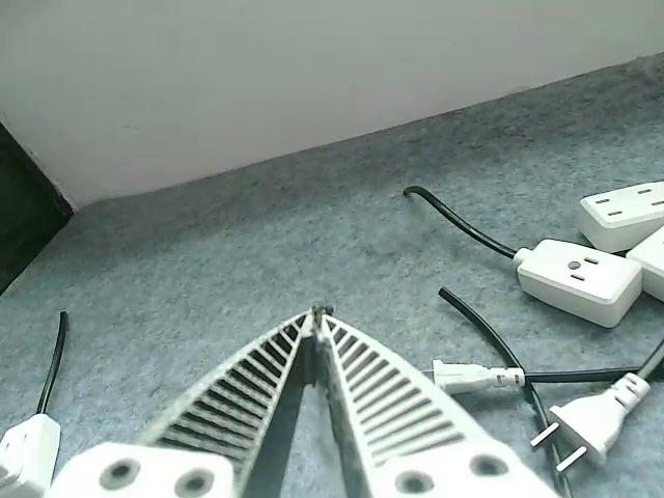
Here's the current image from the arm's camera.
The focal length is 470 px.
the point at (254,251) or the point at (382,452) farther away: point at (254,251)
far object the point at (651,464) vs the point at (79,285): point at (79,285)
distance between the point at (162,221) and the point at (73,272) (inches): 4
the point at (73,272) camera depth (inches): 18
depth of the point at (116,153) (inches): 20
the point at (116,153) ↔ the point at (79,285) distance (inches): 6
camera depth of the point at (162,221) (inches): 19
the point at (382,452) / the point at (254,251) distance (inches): 12
